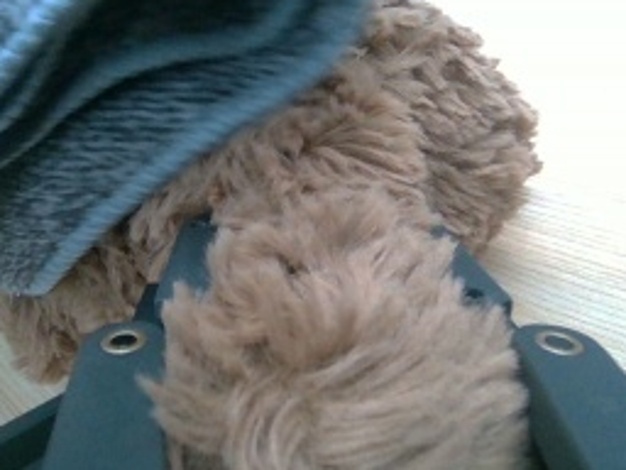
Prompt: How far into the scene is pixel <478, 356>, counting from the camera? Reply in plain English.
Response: Relative to the camera, pixel <478, 356> sits at a depth of 7.3 cm.

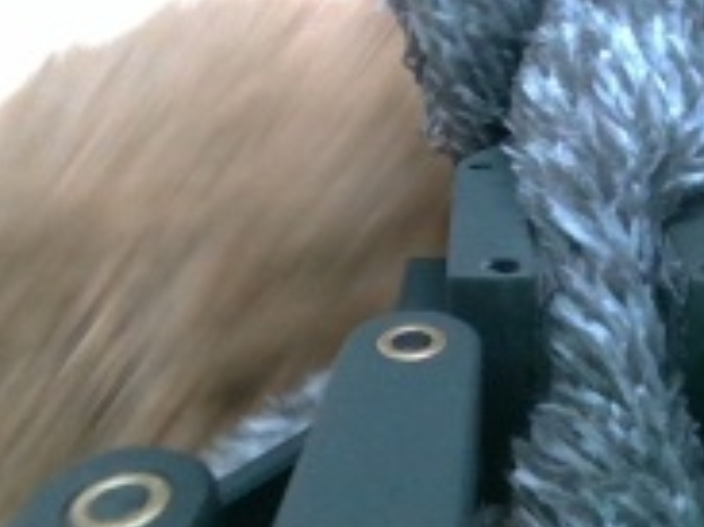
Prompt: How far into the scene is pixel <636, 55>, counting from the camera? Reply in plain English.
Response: Relative to the camera, pixel <636, 55> sits at a depth of 8.9 cm.

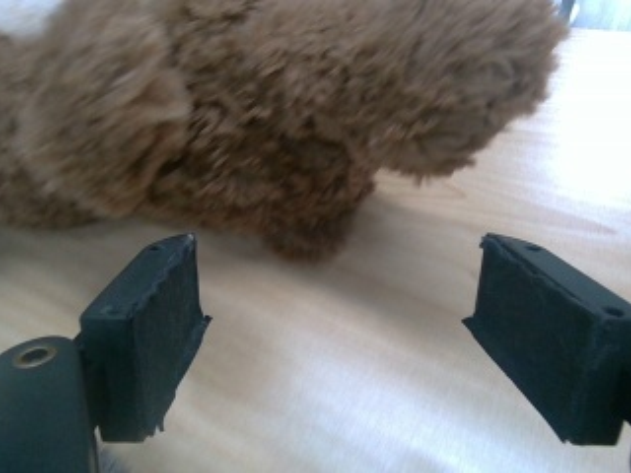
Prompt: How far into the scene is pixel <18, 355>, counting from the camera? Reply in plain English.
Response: Relative to the camera, pixel <18, 355> sits at a depth of 6.3 cm.

